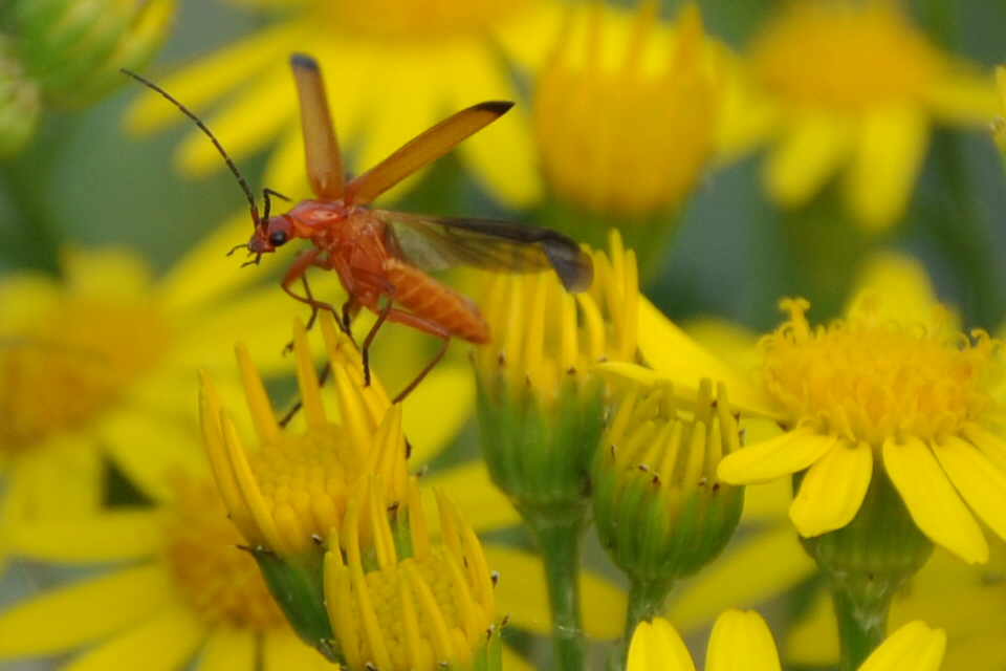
Input: Determine the physical width of the soldier beetle at pixel <394, 234>. I need it in mm.
Output: about 10 mm
Input: Camera-to-green flower bud at pixel <664, 489> range in mm?
Output: about 79 mm
Input: how long the soldier beetle at pixel <394, 234> is in mm?
Output: about 19 mm
